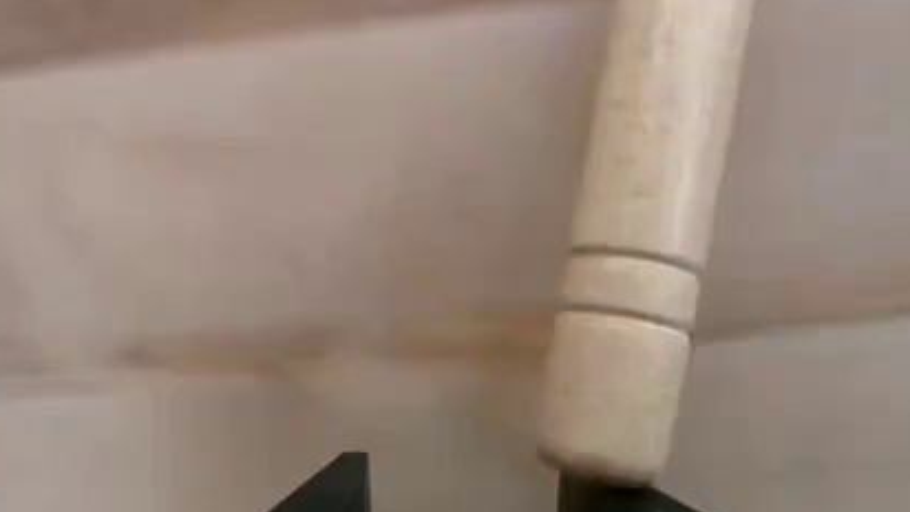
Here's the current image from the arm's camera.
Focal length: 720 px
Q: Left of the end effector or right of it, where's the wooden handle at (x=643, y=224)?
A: right
